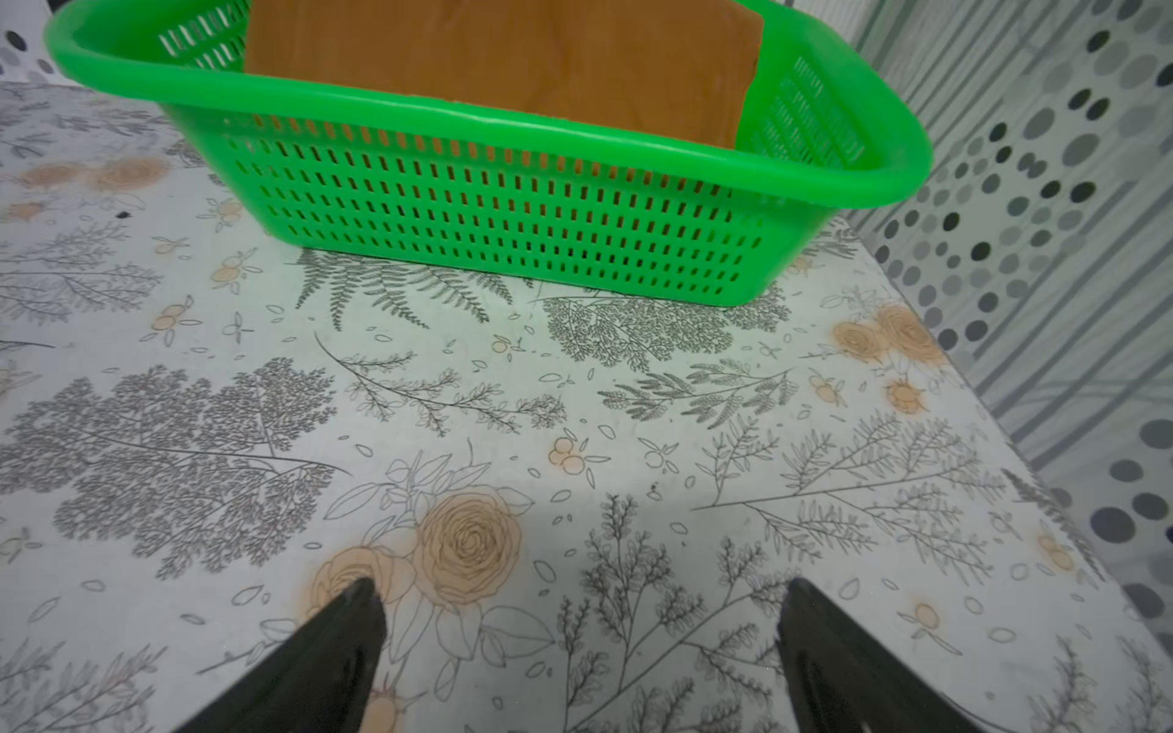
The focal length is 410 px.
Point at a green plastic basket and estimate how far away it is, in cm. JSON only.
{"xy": [417, 179], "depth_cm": 18.6}
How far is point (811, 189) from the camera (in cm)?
16.5
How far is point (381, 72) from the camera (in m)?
0.204
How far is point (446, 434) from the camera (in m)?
0.183
